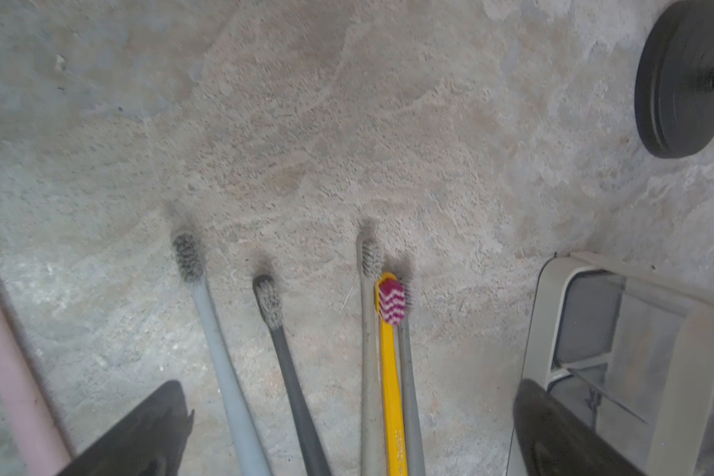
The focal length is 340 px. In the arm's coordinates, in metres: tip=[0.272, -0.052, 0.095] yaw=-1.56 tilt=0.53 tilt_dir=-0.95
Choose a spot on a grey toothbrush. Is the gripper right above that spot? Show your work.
Grey toothbrush: at (264, 288)
Going straight down, the gripper lands at: (279, 276)
Gap right in the picture ≈ -0.009 m
Gap up in the picture ≈ 0.001 m
Picture right, in the arm's axes = (cos(yaw), sin(yaw)) = (cos(-1.56), sin(-1.56)) = (0.011, -1.000)
Picture up, in the arm's axes = (-sin(yaw), cos(yaw)) = (1.000, 0.011)
Move = gap right × picture right + gap up × picture up = -0.009 × (0.011, -1.000) + 0.001 × (1.000, 0.011) = (0.001, 0.009) m
Target = tip + move = (0.272, -0.052) + (0.001, 0.009) = (0.273, -0.043) m
Length of the move = √(0.001² + 0.009²) = 0.009 m
Lined up (within 0.02 m)? 0.009 < 0.02, so yes
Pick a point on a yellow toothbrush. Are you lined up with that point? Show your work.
Yellow toothbrush: at (391, 298)
Going straight down, the gripper lands at: (279, 276)
Gap right in the picture ≈ 0.054 m
Gap up in the picture ≈ -0.015 m
Picture right, in the arm's axes = (cos(yaw), sin(yaw)) = (cos(-1.56), sin(-1.56)) = (0.011, -1.000)
Picture up, in the arm's axes = (-sin(yaw), cos(yaw)) = (1.000, 0.011)
Move = gap right × picture right + gap up × picture up = 0.054 × (0.011, -1.000) + (-0.015) × (1.000, 0.011) = (-0.014, -0.054) m
Target = tip + move = (0.272, -0.052) + (-0.014, -0.054) = (0.258, -0.106) m
Length of the move = √((-0.014)² + (-0.054)²) = 0.056 m
Lined up (within 0.02 m)? 0.056 ≥ 0.02, so no
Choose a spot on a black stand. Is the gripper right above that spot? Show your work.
Black stand: at (691, 72)
Going straight down, the gripper lands at: (279, 276)
Gap right in the picture ≈ 0.304 m
Gap up in the picture ≈ 0.104 m
Picture right, in the arm's axes = (cos(yaw), sin(yaw)) = (cos(-1.56), sin(-1.56)) = (0.011, -1.000)
Picture up, in the arm's axes = (-sin(yaw), cos(yaw)) = (1.000, 0.011)
Move = gap right × picture right + gap up × picture up = 0.304 × (0.011, -1.000) + 0.104 × (1.000, 0.011) = (0.107, -0.303) m
Target = tip + move = (0.272, -0.052) + (0.107, -0.303) = (0.379, -0.355) m
Length of the move = √(0.107² + (-0.303)²) = 0.321 m
Lined up (within 0.02 m)? 0.321 ≥ 0.02, so no
